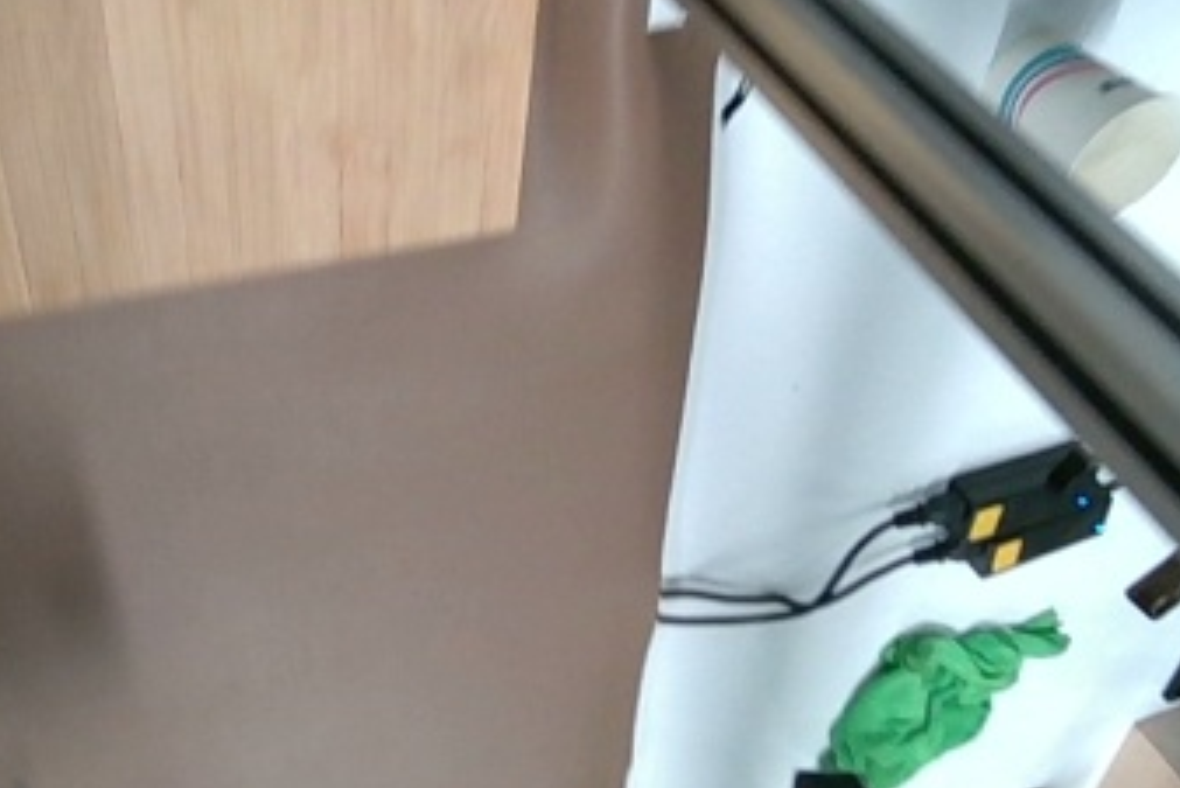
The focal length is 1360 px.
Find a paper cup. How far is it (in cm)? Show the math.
Pixel: (1087, 113)
Edge pixels: (992, 70), (1167, 167)
Size in pixels = √((1167 - 992)² + (167 - 70)²) = 200 px
Physical size ≈ 9.9 cm
Depth = focal length × physical size / size in pixels = 1360 × 9.9 / 200 = 67.3 cm
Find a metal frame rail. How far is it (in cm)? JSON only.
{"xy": [1097, 320], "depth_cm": 37.7}
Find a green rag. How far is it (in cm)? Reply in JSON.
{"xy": [940, 695], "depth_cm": 110.4}
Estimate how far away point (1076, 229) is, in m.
0.404
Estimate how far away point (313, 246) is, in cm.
60.8
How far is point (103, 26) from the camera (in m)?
0.507
